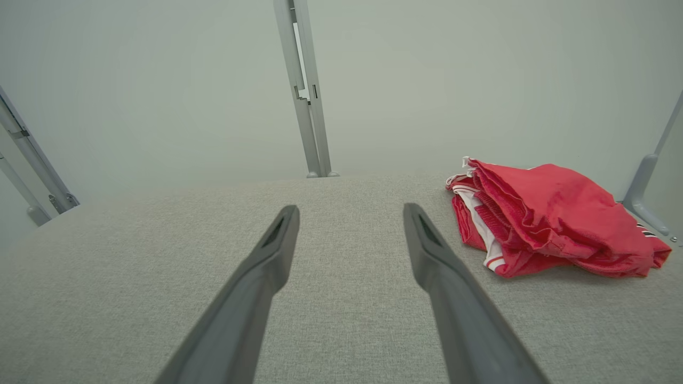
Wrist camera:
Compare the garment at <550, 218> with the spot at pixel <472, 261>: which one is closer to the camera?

garment at <550, 218>

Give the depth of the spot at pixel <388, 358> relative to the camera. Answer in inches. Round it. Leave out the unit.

9

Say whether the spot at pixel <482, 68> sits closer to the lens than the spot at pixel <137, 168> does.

yes

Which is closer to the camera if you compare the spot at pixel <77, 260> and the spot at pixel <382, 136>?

spot at pixel <77, 260>

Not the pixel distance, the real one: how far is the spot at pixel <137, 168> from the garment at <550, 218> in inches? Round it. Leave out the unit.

45

